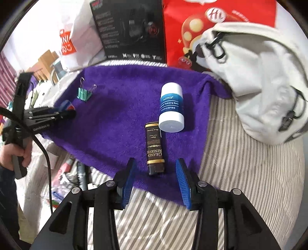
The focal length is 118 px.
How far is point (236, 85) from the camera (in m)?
0.127
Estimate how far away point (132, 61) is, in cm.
30.5
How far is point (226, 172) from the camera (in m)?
0.146
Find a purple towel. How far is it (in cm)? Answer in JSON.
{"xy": [115, 119], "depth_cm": 20.1}
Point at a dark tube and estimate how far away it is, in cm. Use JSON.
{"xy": [155, 149], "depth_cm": 15.9}
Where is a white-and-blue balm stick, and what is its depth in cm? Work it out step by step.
Position in the image: (171, 108)
Endpoints: (160, 107), (183, 107)
Apparent span = 183 - 160 = 23 px
True span ≈ 3.3 cm
Distance = focal length · true span / apparent span = 118 · 3.3 / 23 = 16.9 cm
